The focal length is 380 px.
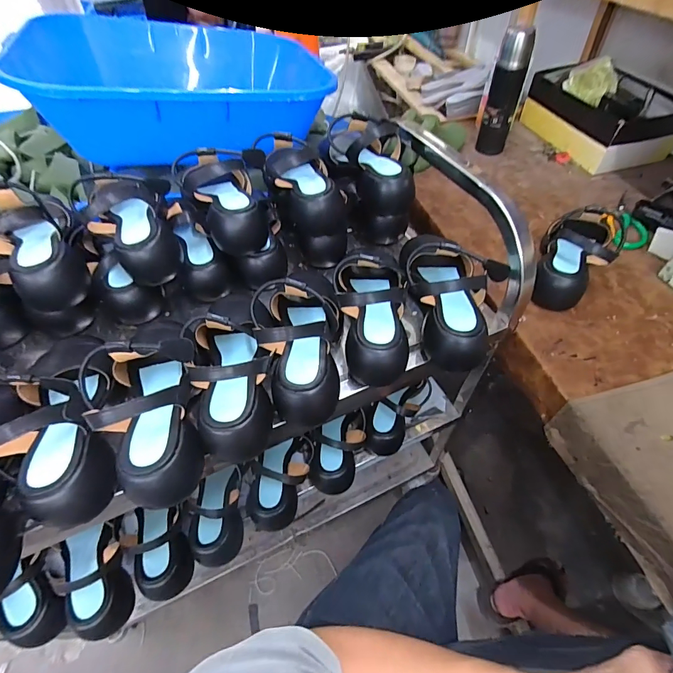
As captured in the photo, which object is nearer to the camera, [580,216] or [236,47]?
[580,216]

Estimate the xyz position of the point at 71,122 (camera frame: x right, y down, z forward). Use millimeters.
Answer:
(-468, -378, 668)

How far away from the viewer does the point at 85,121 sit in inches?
26.42

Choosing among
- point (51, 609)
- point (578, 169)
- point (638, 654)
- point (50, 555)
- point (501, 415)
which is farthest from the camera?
point (501, 415)

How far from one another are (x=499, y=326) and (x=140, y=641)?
106.4 cm

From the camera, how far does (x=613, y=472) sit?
454 millimetres

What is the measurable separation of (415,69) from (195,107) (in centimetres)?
97.1

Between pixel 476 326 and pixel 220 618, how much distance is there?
3.108ft

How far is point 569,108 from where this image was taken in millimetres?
927

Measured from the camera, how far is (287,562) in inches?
38.78

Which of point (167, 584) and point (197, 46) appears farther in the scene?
point (197, 46)

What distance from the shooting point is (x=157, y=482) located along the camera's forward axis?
1.200 ft

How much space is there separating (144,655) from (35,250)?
37.18 inches

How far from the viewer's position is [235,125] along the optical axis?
0.732 m

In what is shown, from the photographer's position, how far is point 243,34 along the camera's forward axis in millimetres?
1004

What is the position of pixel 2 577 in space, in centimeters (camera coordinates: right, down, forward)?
(-31.3, 22.6, 35.5)

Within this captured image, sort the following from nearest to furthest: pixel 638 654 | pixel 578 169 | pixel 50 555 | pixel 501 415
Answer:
pixel 638 654
pixel 50 555
pixel 578 169
pixel 501 415

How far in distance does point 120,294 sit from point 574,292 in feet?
2.187

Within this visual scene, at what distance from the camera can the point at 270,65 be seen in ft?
3.357

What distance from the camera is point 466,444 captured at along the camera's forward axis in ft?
3.945

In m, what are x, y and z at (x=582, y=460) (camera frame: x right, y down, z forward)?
(0.321, 0.162, 0.496)

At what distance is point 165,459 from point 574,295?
60.2 centimetres

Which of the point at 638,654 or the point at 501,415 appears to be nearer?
the point at 638,654
